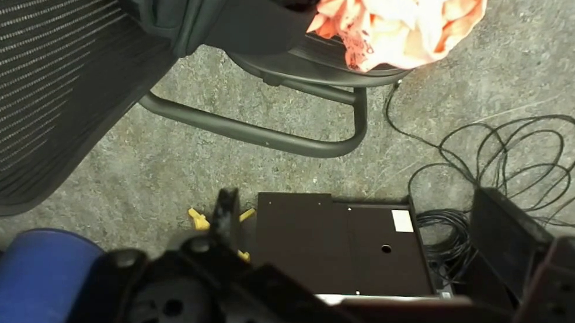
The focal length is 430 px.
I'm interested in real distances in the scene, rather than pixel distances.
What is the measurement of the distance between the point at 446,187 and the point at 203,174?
0.931 meters

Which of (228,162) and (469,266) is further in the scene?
(469,266)

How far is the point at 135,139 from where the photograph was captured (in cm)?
153.9

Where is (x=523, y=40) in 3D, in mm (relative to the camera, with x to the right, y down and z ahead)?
(665, -343, 1233)

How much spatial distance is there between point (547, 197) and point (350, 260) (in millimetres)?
829

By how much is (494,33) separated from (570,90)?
352 millimetres

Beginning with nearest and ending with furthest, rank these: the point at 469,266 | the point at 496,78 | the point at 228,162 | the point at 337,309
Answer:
the point at 337,309 < the point at 496,78 < the point at 228,162 < the point at 469,266

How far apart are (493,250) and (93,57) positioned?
0.405m

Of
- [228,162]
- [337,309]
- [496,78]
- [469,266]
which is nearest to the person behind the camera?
[337,309]

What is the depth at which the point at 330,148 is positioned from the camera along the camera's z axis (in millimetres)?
672

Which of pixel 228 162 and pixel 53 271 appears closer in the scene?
pixel 228 162

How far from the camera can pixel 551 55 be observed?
1266 mm

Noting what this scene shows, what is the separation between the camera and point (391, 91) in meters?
1.360

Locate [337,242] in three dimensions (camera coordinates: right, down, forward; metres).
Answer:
(0.178, 0.288, 1.547)

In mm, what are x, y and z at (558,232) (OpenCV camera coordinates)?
(1111, 293, 1821)

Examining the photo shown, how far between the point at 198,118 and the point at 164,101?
0.171ft

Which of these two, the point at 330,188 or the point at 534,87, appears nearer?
the point at 534,87

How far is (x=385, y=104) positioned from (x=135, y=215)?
1.147 meters

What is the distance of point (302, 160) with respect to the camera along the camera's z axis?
1579 mm

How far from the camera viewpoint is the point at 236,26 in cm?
38.3

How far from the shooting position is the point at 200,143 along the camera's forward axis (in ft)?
5.052

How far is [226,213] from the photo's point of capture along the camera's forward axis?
134mm

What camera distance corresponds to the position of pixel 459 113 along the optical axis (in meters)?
1.422
